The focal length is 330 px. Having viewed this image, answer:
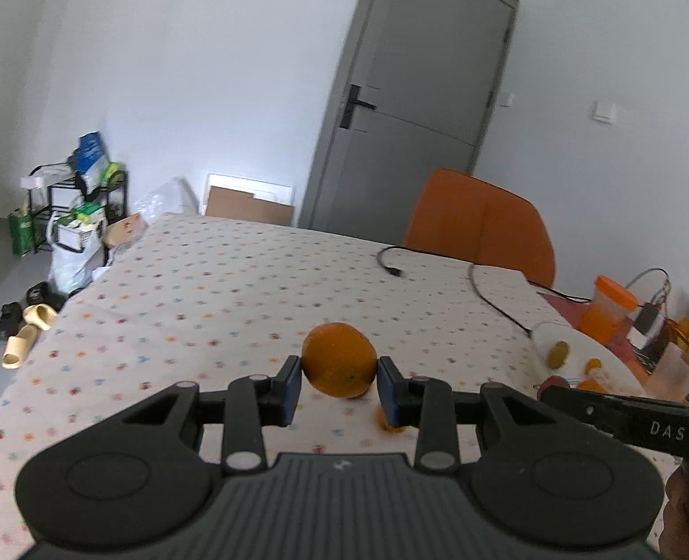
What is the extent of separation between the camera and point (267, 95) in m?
1.430

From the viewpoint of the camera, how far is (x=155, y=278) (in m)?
0.316

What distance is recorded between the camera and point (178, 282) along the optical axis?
32.3cm

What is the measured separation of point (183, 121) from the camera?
1411 millimetres

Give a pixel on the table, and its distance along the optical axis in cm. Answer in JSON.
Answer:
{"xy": [220, 300], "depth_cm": 31.8}

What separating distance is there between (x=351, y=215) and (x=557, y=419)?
1.746m

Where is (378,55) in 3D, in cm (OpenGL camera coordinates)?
(17.1, 112.5, -138.6)

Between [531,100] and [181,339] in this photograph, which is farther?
[531,100]

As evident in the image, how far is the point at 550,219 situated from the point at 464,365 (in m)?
1.143

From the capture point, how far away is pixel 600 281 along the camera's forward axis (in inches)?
18.45

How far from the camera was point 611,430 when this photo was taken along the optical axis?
0.107m

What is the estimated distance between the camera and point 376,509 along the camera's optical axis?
0.045m

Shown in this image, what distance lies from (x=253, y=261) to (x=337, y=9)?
1578mm

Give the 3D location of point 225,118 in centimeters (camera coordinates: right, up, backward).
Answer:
(-59.5, 81.1, -145.0)

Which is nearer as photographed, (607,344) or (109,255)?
(607,344)

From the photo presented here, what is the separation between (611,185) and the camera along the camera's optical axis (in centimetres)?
83.9

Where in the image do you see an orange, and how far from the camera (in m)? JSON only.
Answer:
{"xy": [339, 360], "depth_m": 0.136}

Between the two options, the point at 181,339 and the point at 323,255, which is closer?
the point at 181,339

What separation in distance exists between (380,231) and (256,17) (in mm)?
1358
